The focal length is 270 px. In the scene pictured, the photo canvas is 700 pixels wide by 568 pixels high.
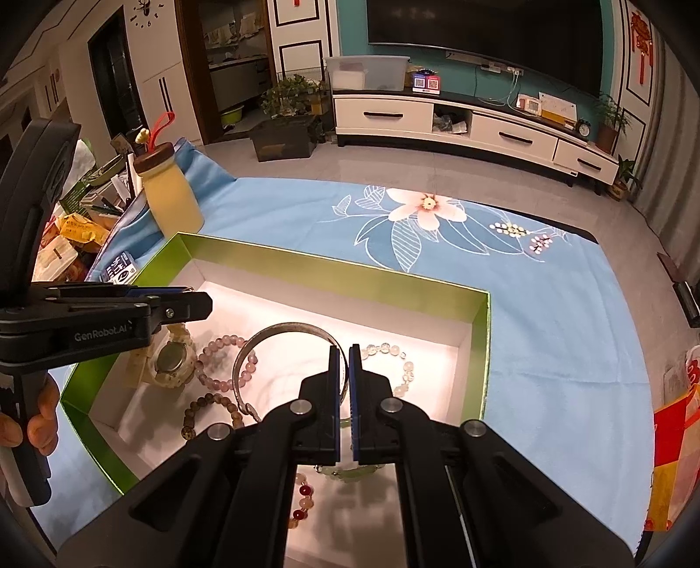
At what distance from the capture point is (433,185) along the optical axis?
1266mm

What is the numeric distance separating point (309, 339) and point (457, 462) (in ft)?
0.567

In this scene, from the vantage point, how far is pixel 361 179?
1.322 meters

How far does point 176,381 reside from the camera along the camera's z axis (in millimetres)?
185

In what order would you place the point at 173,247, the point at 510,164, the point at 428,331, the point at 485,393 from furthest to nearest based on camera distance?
the point at 510,164 → the point at 173,247 → the point at 428,331 → the point at 485,393

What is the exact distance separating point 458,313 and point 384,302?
0.178 ft

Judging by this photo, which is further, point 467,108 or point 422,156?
point 422,156

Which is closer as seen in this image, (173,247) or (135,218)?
(173,247)

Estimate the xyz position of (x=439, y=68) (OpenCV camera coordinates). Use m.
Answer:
(0.624, -1.438, 1.275)

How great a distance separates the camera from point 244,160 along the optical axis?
1.650 m

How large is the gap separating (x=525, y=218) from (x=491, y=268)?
13.6 centimetres

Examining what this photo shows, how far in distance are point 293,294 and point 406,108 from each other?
1.553 metres

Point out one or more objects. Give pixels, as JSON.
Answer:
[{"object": "silver bangle", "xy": [279, 329]}]

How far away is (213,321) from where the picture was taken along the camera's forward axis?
0.240m

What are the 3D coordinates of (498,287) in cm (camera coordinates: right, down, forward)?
(15.8, 0.3, 24.8)

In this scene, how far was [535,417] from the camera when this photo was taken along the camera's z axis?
6.20 inches

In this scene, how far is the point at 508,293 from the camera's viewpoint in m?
0.243

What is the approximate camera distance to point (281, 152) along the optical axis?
1.537 metres
